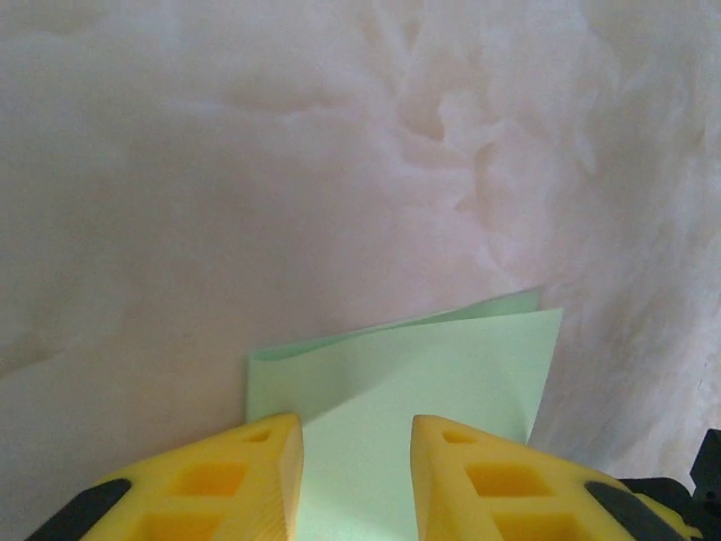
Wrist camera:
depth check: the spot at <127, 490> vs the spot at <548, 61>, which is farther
the spot at <548, 61>

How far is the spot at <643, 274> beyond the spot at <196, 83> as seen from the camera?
11.1 cm

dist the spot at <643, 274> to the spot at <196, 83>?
18.5 cm

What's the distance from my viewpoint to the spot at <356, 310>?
9.7 cm

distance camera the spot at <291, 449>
8.1 cm

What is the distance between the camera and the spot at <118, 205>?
6.6 cm

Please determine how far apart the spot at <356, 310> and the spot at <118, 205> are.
5.1 cm

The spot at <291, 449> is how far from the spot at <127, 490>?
2.8 cm

